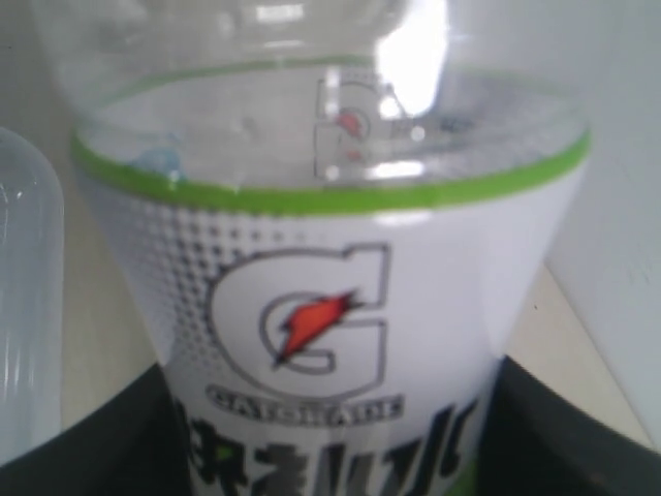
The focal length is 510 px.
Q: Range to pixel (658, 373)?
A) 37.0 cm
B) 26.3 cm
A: B
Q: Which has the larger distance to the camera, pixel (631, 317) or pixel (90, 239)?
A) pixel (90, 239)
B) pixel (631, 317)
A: B
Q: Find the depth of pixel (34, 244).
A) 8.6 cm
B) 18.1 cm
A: B
